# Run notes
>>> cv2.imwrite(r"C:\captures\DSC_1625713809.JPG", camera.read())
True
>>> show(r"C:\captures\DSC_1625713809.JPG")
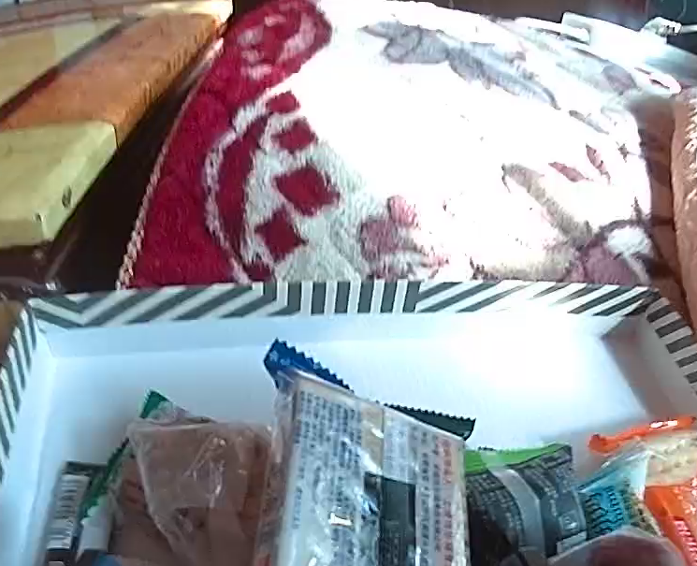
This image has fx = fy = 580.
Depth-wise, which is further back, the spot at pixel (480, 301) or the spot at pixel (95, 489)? The spot at pixel (480, 301), it's more distant.
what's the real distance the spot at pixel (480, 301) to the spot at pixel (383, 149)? Close to 10.4 centimeters.
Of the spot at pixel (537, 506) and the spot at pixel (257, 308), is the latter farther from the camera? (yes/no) Yes
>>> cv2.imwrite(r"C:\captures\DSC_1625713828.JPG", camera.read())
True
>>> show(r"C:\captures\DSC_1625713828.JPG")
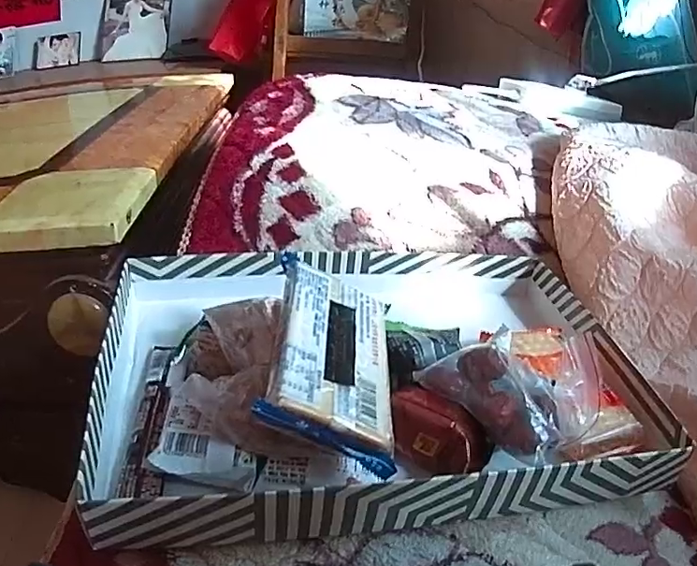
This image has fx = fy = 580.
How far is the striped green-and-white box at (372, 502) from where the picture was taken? The striped green-and-white box at (372, 502) sits about 23.6 centimeters away.
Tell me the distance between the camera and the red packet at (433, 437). It's about 27.4 centimeters away.
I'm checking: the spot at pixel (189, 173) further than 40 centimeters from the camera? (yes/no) Yes
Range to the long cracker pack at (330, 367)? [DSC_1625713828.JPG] Looks like 25.6 centimeters.
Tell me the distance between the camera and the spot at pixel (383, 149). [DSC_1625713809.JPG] About 31.8 centimeters.
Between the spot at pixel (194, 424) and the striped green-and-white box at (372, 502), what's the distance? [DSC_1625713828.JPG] About 9.7 centimeters apart.
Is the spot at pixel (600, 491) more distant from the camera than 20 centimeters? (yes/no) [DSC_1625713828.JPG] Yes
